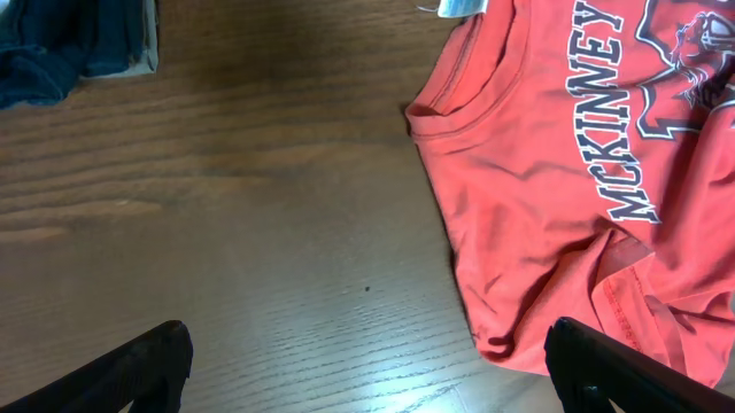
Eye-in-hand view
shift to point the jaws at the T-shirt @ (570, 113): right by 16 cm / up by 1 cm
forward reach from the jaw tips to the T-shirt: 22 cm
